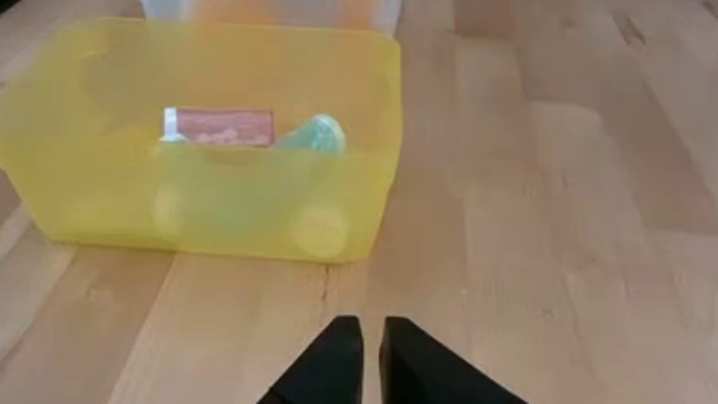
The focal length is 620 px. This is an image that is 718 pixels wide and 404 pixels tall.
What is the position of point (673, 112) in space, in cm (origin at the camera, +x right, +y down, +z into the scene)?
(22.1, -6.2, 45.3)

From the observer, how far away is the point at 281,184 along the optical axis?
0.266 metres

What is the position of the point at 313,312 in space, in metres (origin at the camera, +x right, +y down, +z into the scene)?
(-0.021, 0.050, 0.277)

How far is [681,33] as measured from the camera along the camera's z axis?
57.7 centimetres

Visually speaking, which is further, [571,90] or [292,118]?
[571,90]

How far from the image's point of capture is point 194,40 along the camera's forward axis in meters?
0.355

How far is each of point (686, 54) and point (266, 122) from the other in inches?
14.90

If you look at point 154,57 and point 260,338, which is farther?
point 154,57

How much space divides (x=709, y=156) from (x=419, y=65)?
0.208 m

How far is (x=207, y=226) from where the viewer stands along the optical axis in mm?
285

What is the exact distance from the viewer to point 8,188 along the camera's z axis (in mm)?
331

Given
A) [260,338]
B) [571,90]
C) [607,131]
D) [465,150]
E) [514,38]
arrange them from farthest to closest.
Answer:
[514,38], [571,90], [607,131], [465,150], [260,338]

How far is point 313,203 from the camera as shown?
0.896ft

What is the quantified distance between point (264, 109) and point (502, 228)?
0.158 m

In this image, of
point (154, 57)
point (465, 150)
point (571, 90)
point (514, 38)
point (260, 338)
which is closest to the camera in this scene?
point (260, 338)

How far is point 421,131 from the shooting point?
0.410 metres

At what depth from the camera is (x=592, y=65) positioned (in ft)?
1.673

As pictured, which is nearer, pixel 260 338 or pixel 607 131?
pixel 260 338

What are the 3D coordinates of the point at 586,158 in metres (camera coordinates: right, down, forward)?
(0.141, -0.027, 0.397)

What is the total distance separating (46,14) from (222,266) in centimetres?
36.8

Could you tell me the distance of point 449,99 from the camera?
0.448 m

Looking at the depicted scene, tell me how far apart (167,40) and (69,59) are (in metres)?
0.056

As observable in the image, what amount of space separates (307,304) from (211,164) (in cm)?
7.8
